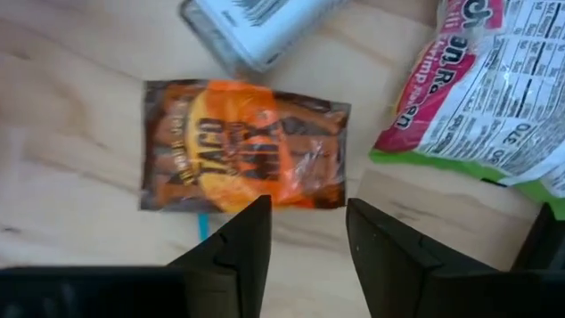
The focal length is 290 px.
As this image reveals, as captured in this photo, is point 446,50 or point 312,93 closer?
point 446,50

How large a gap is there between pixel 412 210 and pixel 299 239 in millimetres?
72

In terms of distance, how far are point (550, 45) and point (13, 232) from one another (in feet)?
1.08

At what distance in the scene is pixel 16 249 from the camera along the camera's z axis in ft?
0.67

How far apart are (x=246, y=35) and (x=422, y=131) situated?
9.6cm

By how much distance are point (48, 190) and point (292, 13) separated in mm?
196

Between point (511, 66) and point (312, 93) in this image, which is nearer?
point (511, 66)

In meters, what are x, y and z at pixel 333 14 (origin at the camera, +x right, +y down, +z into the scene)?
(0.029, -0.081, 0.163)

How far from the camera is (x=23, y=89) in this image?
18.4cm

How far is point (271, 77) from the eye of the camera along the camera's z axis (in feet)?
0.56

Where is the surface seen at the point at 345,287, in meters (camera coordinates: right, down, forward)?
(0.041, 0.085, 0.190)

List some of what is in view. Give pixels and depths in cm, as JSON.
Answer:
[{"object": "ramen pack", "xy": [497, 78], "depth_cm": 12.9}, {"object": "orange taco mix packet", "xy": [243, 159], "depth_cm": 15.9}]

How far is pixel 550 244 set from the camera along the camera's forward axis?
0.17 metres

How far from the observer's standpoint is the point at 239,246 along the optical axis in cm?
6.7

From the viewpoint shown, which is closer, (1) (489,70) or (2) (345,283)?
(1) (489,70)

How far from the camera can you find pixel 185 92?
0.17m

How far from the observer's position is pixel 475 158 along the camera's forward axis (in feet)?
0.47

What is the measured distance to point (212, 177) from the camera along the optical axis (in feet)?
0.55
